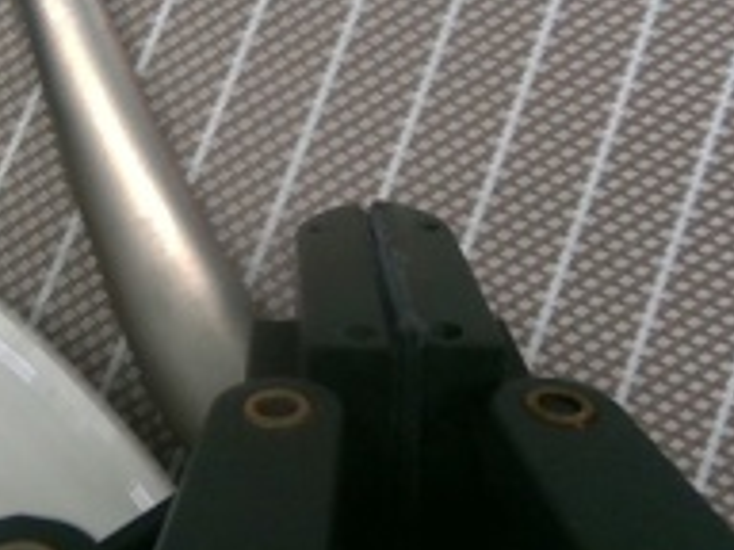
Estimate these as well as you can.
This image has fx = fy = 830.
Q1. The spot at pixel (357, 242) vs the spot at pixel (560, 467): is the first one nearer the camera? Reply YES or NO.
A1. NO.

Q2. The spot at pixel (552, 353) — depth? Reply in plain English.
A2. The photo places the spot at pixel (552, 353) at a depth of 114 millimetres.

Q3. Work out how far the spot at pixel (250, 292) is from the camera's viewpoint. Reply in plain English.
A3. The distance from the camera to the spot at pixel (250, 292) comes out to 98 millimetres.

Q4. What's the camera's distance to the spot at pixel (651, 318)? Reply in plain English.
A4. In camera coordinates, the spot at pixel (651, 318) has a depth of 115 millimetres.

